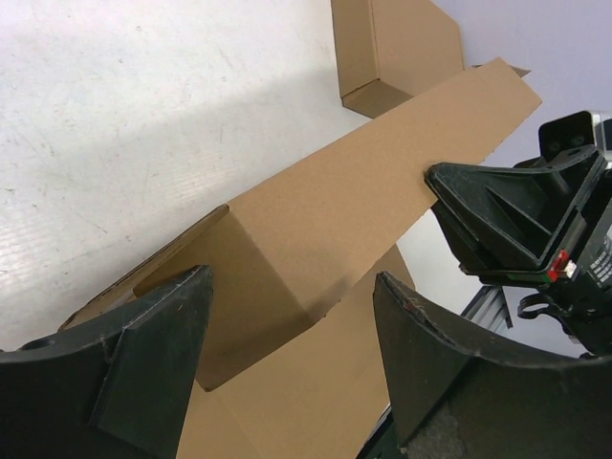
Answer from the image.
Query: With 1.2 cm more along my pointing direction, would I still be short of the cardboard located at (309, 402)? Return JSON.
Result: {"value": true}
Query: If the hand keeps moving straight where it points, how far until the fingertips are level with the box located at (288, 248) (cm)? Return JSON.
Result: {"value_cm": 1.3}
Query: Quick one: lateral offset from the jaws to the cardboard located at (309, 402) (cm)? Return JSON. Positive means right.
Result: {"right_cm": 1.0}
